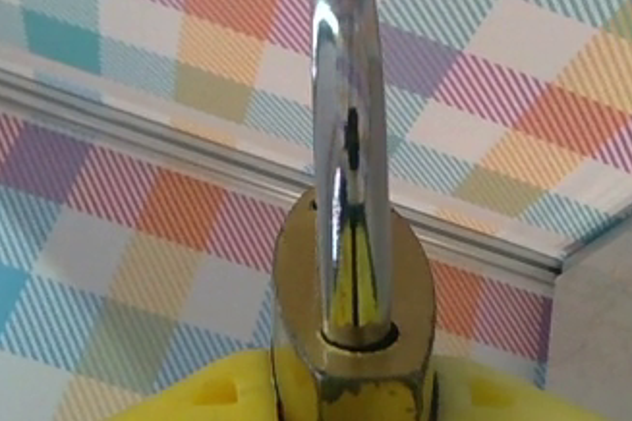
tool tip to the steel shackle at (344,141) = 0.040 m
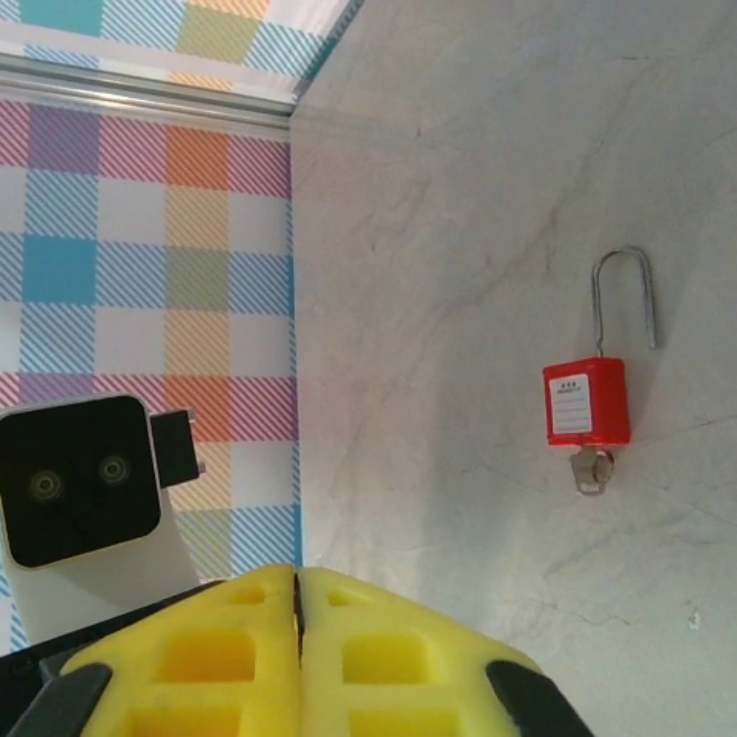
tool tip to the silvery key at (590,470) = 0.281 m
